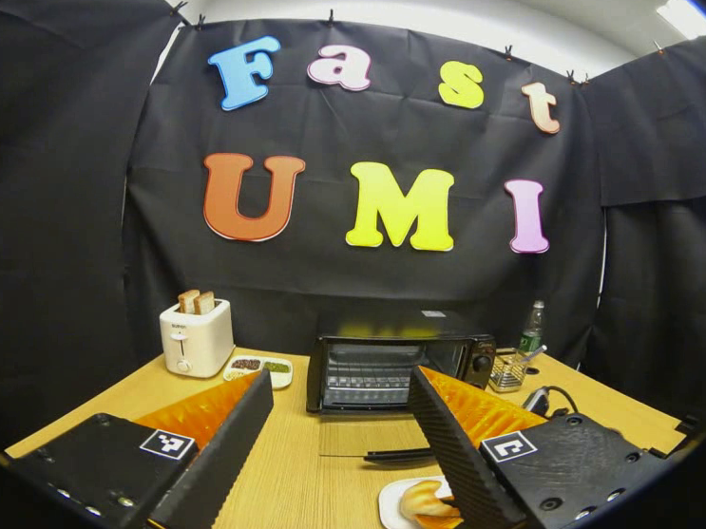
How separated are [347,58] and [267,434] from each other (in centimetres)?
119.0

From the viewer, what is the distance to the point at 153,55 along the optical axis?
0.566 meters

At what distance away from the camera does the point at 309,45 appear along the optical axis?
791mm

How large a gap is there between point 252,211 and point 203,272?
0.783ft

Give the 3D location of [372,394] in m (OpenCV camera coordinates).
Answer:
(0.034, 0.265, 0.498)

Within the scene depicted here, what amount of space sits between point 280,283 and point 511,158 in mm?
862

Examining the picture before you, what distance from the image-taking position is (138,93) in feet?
1.903

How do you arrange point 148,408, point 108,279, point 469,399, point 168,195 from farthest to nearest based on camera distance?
1. point 168,195
2. point 108,279
3. point 148,408
4. point 469,399

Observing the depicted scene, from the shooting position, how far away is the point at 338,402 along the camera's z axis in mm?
487

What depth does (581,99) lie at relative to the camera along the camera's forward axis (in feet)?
2.827

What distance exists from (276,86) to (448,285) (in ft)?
2.908

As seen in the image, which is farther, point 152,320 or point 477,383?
point 152,320

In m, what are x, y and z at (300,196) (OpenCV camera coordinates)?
(-0.147, -0.217, 0.824)

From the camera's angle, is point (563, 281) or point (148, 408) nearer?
point (148, 408)

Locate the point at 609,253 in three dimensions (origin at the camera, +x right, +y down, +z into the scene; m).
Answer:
(0.985, -0.023, 0.857)

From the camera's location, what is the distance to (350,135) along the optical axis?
84.1 centimetres

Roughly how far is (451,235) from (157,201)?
86.6 centimetres

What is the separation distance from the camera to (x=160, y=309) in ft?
2.463

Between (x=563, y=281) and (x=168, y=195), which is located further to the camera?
(x=563, y=281)

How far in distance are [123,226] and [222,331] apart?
0.463 metres

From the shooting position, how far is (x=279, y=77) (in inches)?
31.06

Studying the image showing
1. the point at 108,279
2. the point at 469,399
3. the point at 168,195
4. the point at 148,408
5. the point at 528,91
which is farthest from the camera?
the point at 528,91

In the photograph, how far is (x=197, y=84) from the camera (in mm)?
709
